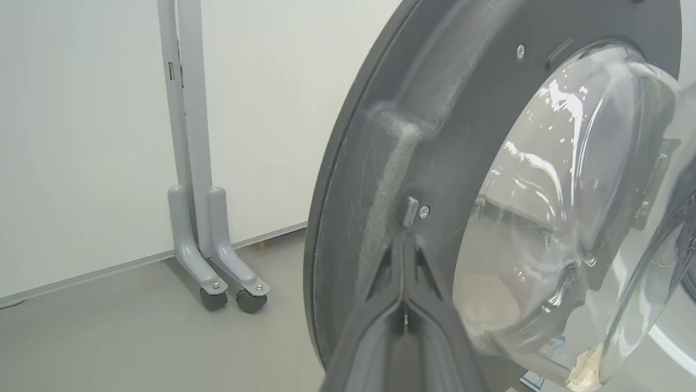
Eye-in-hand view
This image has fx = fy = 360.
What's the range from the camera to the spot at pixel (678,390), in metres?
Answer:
0.43 m.
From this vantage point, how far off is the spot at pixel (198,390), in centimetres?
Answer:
54 cm.
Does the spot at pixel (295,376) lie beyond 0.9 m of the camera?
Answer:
No.
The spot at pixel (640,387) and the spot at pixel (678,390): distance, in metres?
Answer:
0.05 m.
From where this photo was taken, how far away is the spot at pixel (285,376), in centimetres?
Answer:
57 cm.
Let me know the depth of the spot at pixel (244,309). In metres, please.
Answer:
0.66 m.
